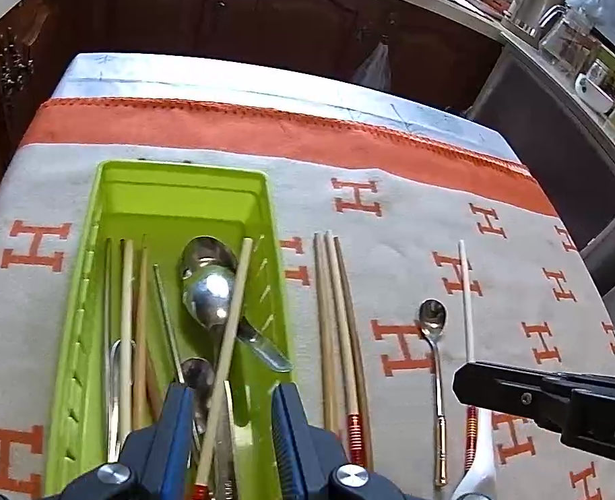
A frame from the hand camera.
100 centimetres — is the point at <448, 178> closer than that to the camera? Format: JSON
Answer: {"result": true}
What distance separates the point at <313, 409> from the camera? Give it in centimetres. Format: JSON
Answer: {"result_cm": 23.8}
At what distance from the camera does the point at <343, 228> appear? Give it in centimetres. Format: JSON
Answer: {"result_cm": 34.7}
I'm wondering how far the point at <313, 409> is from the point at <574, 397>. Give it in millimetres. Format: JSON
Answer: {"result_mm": 161}
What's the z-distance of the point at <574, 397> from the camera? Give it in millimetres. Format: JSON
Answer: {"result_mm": 111}
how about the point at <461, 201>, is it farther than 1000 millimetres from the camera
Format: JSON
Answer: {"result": false}
